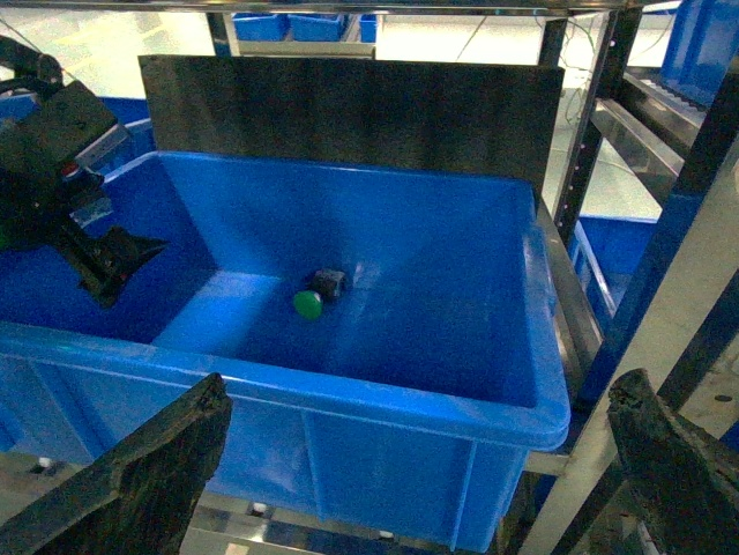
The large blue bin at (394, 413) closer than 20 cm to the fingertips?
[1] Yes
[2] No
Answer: [1]
